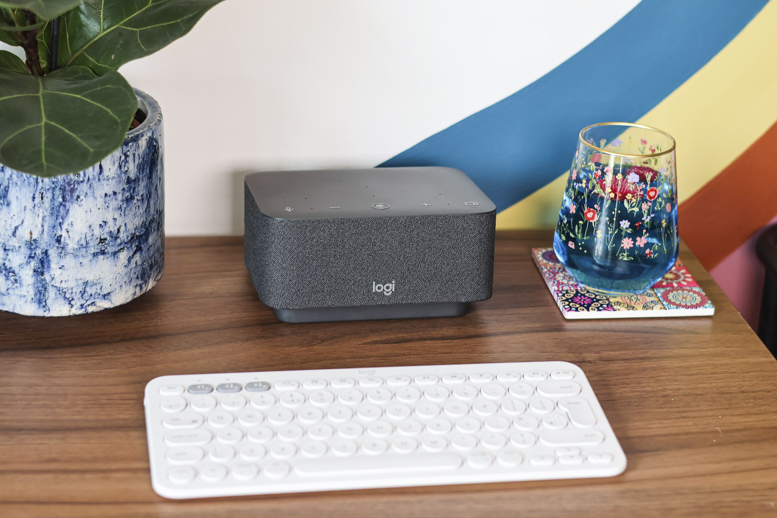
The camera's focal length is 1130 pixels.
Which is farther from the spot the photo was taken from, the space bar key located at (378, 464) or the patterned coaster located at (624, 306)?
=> the patterned coaster
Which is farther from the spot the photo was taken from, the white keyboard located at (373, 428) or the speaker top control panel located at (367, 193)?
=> the speaker top control panel
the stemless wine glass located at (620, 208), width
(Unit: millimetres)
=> 82 mm
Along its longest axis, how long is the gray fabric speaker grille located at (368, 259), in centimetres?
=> 16.4 cm
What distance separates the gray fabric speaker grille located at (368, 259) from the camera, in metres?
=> 0.753 m
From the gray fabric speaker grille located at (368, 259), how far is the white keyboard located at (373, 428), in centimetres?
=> 13.6 cm
